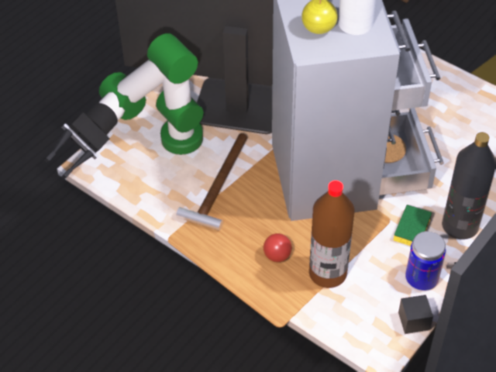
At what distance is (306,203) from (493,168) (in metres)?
0.436

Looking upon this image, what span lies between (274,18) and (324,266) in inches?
21.77

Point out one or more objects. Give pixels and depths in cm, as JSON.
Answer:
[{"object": "ball", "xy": [277, 247], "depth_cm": 228.2}, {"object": "jar", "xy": [425, 260], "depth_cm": 219.2}]

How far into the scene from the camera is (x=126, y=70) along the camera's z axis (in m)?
3.905

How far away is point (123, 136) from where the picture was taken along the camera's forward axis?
2.584 metres

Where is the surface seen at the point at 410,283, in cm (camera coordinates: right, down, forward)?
(36.5, 21.9, 227.7)

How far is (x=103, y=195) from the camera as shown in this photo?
8.081 feet

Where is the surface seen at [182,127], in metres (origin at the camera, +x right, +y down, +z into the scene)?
(-0.160, -0.143, 2.466)

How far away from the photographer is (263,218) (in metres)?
2.411

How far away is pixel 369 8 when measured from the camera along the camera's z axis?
79.55 inches

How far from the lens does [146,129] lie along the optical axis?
102.35 inches

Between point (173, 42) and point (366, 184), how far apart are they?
1.806 feet

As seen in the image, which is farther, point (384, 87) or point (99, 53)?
point (99, 53)

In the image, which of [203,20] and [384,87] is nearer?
[384,87]

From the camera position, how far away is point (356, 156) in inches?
88.78

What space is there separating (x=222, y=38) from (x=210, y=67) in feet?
0.358

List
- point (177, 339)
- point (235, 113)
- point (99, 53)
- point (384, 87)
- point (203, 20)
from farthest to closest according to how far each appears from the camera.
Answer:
point (99, 53), point (177, 339), point (235, 113), point (203, 20), point (384, 87)

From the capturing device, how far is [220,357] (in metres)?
3.109
